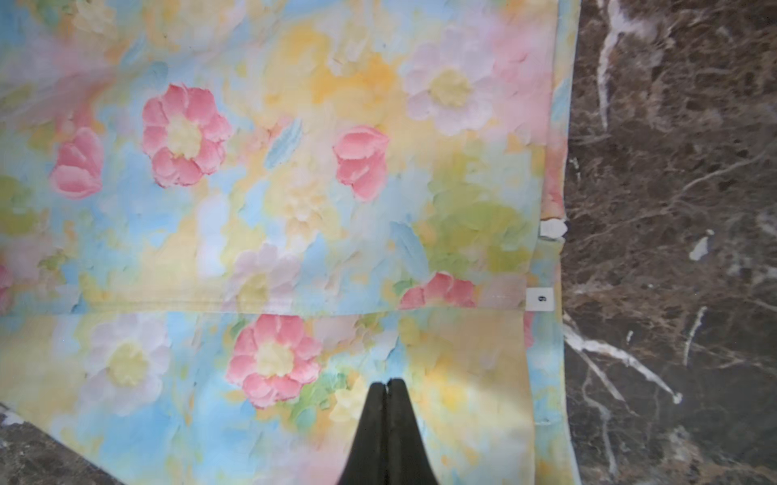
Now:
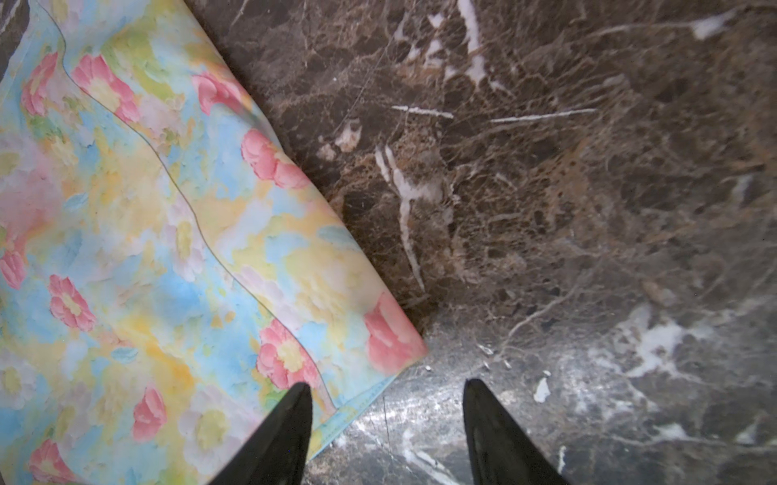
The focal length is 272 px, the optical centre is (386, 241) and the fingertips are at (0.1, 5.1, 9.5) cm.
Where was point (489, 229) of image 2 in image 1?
[695, 80]
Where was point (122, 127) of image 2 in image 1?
out of view
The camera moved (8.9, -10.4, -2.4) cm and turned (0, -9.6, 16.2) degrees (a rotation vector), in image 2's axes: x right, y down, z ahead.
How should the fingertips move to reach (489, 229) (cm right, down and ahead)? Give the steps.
Match in image 1: (695, 80)
Lens distortion: small
Corrected for the turn = (695, 80) rotated by (0, 9.6, -16.2) degrees = (746, -63)
Parallax in y = -63 - 229 = -292 px
Pixels from centre = -63 - 241 = -304 px
Depth = (focal length * move down - pixels from centre * move ahead) / parallax = (272 * (-10.4) - (-304) * (-2.4)) / (-292) = (-2828.8 - 729.6) / (-292) = -3558.4 / (-292) = 12.2 cm
Right of the camera = (x - centre x) * depth / focal length = (489 - 386) * 12.2 / 272 = 4.6 cm
Down from the camera = (y - centre y) * depth / focal length = (229 - 241) * 12.2 / 272 = -0.5 cm
From the fingertips = (right, down, depth) - fingertips = (4.6, -0.5, 12.2) - (0.1, 5.1, 9.5) = (4.5, -5.6, 2.7) cm
Between the fingers? no
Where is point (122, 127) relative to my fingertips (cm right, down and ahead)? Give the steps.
Match in image 1: out of view, so can't triangulate
Estimated depth ≈ 18.3 cm
Right of the camera ≈ -17.8 cm
Down from the camera ≈ -7.2 cm
From the fingertips = (right, down, depth) - fingertips = (-17.8, -7.2, 18.3) - (0.1, 5.1, 9.5) = (-17.9, -12.3, 8.8) cm
Between the fingers? no
